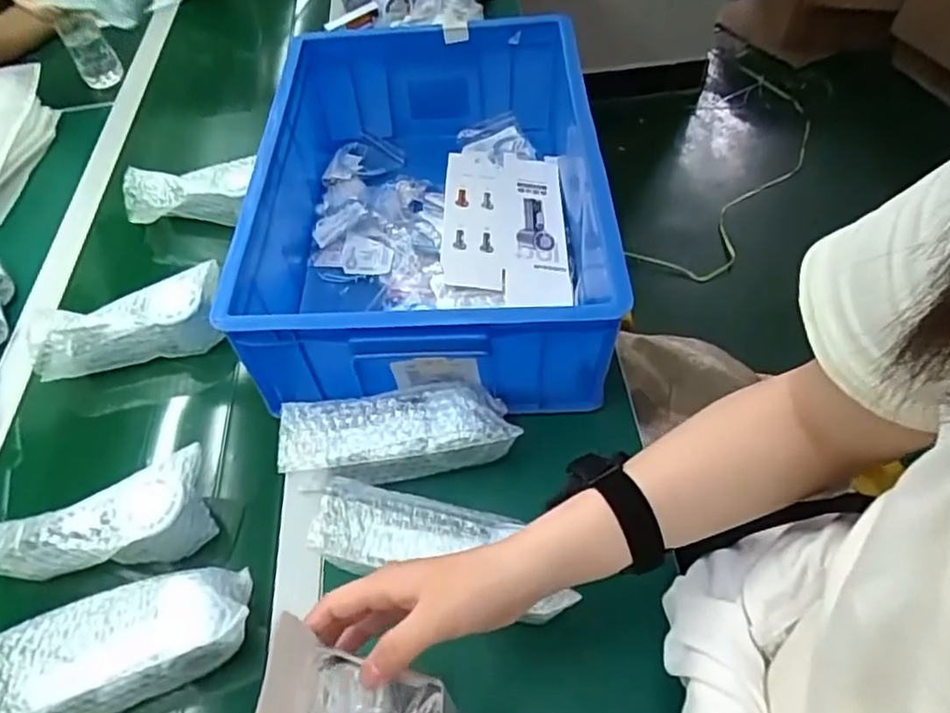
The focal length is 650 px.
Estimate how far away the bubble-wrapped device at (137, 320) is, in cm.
72.1
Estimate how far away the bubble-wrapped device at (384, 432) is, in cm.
60.1
